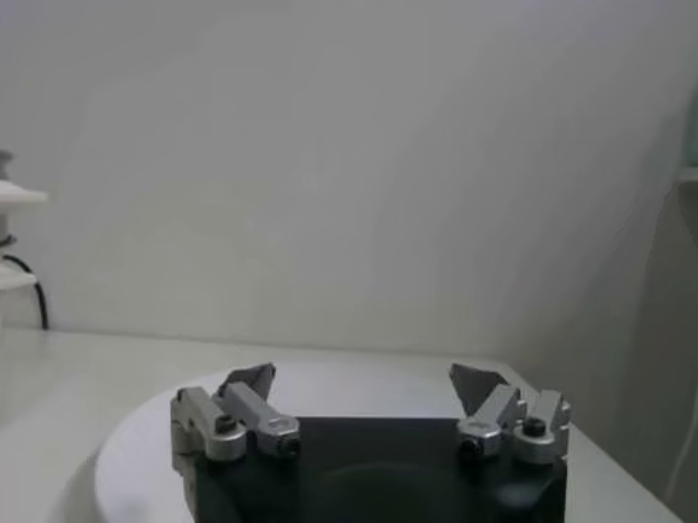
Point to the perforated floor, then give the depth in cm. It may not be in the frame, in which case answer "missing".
missing

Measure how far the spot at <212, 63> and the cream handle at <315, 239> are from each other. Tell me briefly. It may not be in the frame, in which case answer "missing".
missing

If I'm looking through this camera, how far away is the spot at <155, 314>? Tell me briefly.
Its depth is about 63.0 cm.

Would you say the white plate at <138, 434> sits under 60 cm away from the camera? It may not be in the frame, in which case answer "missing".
yes

